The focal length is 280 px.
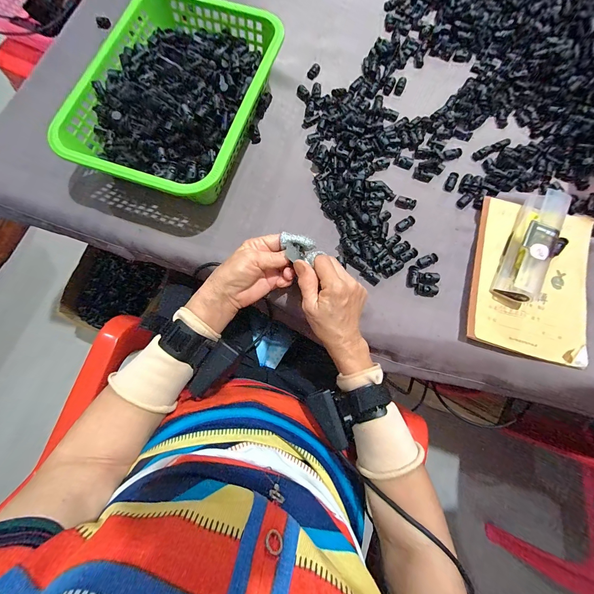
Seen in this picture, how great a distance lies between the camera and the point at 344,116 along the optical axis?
0.424 m

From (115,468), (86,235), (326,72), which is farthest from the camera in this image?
(326,72)

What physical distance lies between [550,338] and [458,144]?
1.003 feet

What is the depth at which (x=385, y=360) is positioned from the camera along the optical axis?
397 mm

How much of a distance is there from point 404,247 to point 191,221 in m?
0.302

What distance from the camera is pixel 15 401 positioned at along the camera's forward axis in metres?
0.872

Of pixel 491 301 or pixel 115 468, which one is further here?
pixel 491 301

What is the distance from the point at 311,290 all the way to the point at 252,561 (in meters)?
0.236

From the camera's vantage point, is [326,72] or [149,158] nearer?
[149,158]

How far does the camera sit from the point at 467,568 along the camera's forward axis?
2.777 feet

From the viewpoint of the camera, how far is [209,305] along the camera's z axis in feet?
1.048

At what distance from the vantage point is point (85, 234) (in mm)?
401

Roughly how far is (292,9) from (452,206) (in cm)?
45.1

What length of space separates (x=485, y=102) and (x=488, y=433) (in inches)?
32.03

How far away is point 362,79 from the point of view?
0.454 metres

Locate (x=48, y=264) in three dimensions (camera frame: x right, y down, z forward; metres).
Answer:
(-0.785, -0.102, 0.890)

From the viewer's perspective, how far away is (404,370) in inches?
15.86

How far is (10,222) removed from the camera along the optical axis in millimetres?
871

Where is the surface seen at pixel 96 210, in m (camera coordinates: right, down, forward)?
(-0.282, -0.122, 0.397)

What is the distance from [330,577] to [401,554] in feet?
0.402

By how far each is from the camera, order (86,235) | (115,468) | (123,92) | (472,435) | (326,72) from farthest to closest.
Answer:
1. (472,435)
2. (326,72)
3. (86,235)
4. (123,92)
5. (115,468)

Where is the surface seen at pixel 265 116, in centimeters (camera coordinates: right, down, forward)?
(-4.9, -28.4, 44.2)

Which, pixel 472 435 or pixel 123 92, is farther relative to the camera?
pixel 472 435
